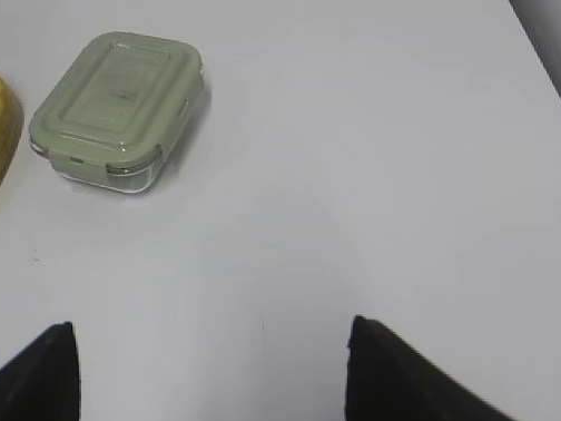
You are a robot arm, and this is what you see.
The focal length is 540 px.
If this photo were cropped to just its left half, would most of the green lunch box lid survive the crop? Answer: yes
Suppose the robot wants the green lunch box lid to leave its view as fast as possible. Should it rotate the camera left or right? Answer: right
